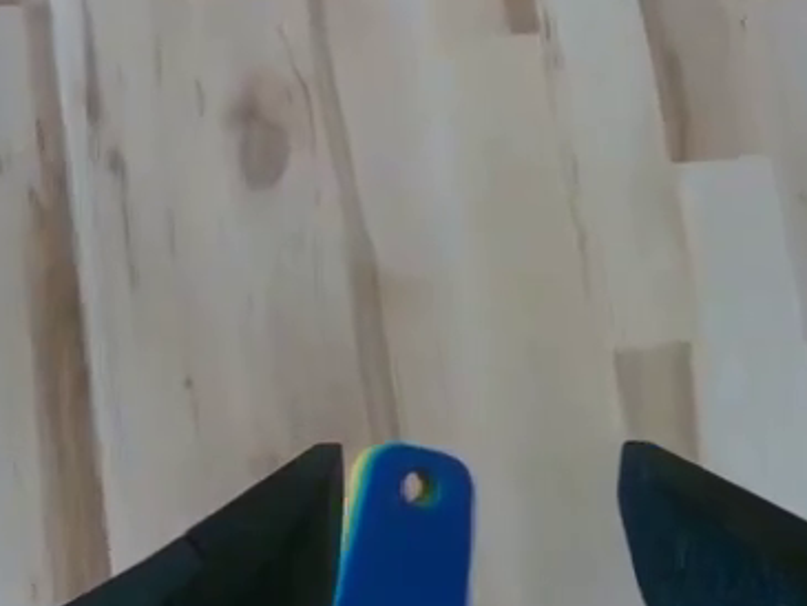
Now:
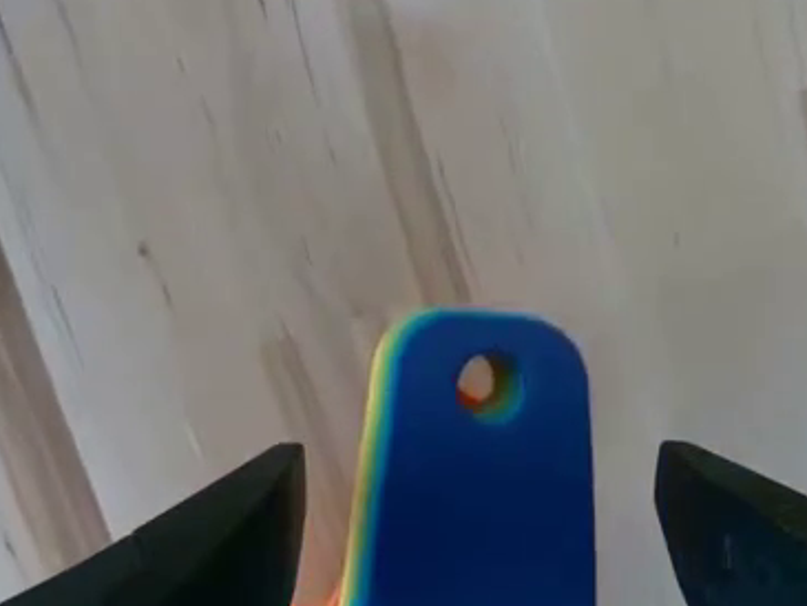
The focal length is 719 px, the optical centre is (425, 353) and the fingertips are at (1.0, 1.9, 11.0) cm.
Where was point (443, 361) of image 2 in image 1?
[393, 473]
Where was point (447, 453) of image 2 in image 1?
[392, 530]
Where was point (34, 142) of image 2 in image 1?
[130, 303]
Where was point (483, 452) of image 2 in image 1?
[411, 532]
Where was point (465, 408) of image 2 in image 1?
[403, 502]
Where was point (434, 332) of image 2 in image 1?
[390, 455]
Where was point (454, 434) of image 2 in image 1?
[397, 519]
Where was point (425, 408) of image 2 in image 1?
[382, 500]
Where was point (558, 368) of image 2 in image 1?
[458, 485]
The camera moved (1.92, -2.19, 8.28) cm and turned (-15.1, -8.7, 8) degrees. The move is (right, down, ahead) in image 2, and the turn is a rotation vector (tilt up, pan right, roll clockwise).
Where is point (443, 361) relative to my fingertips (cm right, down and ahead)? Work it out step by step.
Match in image 1: (393, 473)
Lens distortion: small
Corrected for the turn = (393, 473) rotated by (15.1, 8.7, -8) degrees = (506, 278)
Parallax in y = 278 − 361 = -83 px
Pixels from centre = 278 − 353 = -75 px
Depth = (focal length × move down − pixels from centre × move ahead) / parallax = (719 × (-2.19) − (-75) × 8.28) / (-83) = (-1574.61 − (-621)) / (-83) = -953.61 / (-83) = 11.5 cm
Right of the camera = (x − centre x) × depth / focal length = (443 − 425) × 11.5 / 719 = 0.3 cm
Down from the camera = (y − centre y) × depth / focal length = (361 − 353) × 11.5 / 719 = 0.1 cm
From the fingertips = (right, down, depth) − fingertips = (0.3, 0.1, 11.5) − (1.0, 1.9, 11.0) = (-0.7, -1.8, 0.5) cm
Is that point where the fingertips would close? maybe
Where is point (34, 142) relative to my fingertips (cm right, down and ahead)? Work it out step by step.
Match in image 1: (130, 303)
Lens distortion: small
Corrected for the turn = (130, 303) rotated by (15.1, 8.7, -8) degrees = (224, 147)
Parallax in x = 224 − 34 = 190 px
Pixels from centre = 224 − 425 = -201 px
Depth = (focal length × move right − pixels from centre × move ahead) / parallax = (719 × 1.92 − (-201) × 8.28) / 190 = (1380.48 − (-1664.28)) / 190 = 3044.76 / 190 = 16.0 cm
Right of the camera = (x − centre x) × depth / focal length = (34 − 425) × 16.0 / 719 = -8.7 cm
Down from the camera = (y − centre y) × depth / focal length = (142 − 353) × 16.0 / 719 = -4.7 cm
From the fingertips = (right, down, depth) − fingertips = (-8.7, -4.7, 16.0) − (1.0, 1.9, 11.0) = (-9.7, -6.6, 5.0) cm
Is that point where the fingertips would close? no
